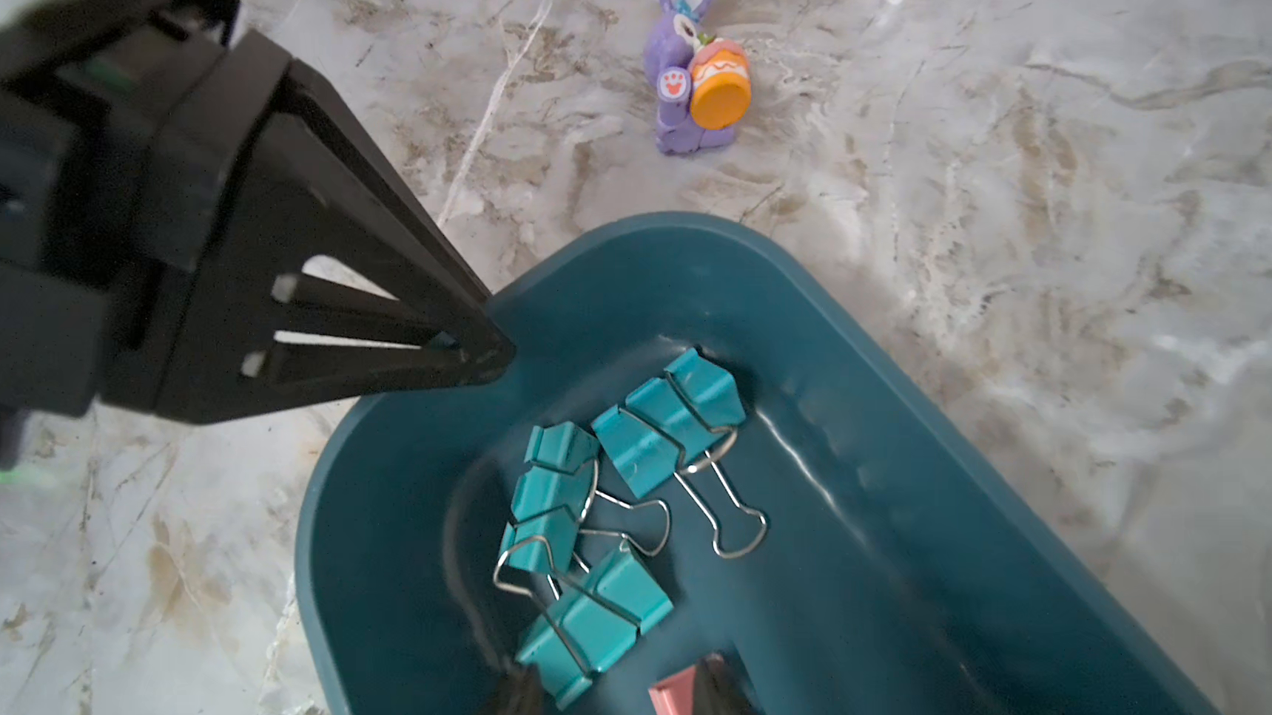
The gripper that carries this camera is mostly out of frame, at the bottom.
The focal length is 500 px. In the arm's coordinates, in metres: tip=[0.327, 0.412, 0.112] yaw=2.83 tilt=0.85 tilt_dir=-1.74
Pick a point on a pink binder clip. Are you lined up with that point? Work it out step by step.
Pink binder clip: pixel (673, 699)
Going straight down, the gripper lands at: (658, 652)
Gap right in the picture ≈ 0.006 m
Gap up in the picture ≈ -0.012 m
Picture right, in the arm's axes = (cos(yaw), sin(yaw)) = (cos(2.83), sin(2.83)) = (-0.952, 0.307)
Picture up, in the arm's axes = (-sin(yaw), cos(yaw)) = (-0.307, -0.952)
Move = gap right · picture right + gap up · picture up = 0.006 · (-0.952, 0.307) + (-0.012) · (-0.307, -0.952) = (-0.002, 0.013) m
New position = tip + move = (0.327, 0.412) + (-0.002, 0.013) = (0.325, 0.425) m
Distance to move = √((-0.002)² + 0.013²) = 0.013 m
Lined up (within 0.02 m)? 0.013 < 0.02, so yes
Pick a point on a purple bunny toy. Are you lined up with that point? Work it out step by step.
Purple bunny toy: pixel (692, 84)
Going straight down, the gripper lands at: (658, 652)
Gap right in the picture ≈ 0.023 m
Gap up in the picture ≈ 0.203 m
Picture right, in the arm's axes = (cos(yaw), sin(yaw)) = (cos(2.83), sin(2.83)) = (-0.952, 0.307)
Picture up, in the arm's axes = (-sin(yaw), cos(yaw)) = (-0.307, -0.952)
Move = gap right · picture right + gap up · picture up = 0.023 · (-0.952, 0.307) + 0.203 · (-0.307, -0.952) = (-0.084, -0.186) m
New position = tip + move = (0.327, 0.412) + (-0.084, -0.186) = (0.243, 0.226) m
Distance to move = √((-0.084)² + (-0.186)²) = 0.204 m
Lined up (within 0.02 m)? 0.204 ≥ 0.02, so no
